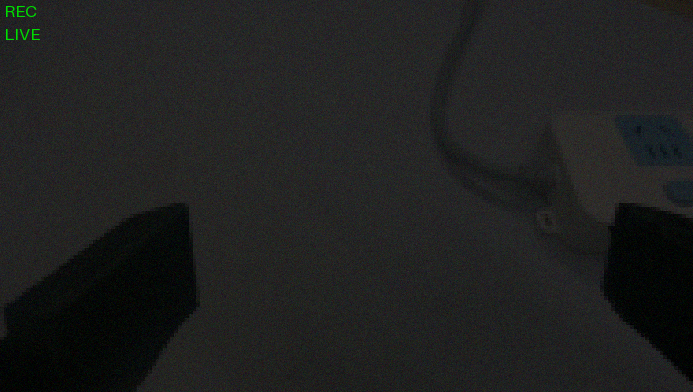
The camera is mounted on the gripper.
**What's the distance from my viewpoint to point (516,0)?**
13.3 inches

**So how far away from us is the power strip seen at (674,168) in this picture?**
7.7 inches

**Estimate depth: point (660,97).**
10.5 inches

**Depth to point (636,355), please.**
6.9 inches

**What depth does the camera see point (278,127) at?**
10.2 inches

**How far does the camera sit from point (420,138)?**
9.9 inches

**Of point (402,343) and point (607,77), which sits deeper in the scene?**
point (607,77)

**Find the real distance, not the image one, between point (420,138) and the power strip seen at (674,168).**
5.0 inches

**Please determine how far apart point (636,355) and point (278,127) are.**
8.4 inches

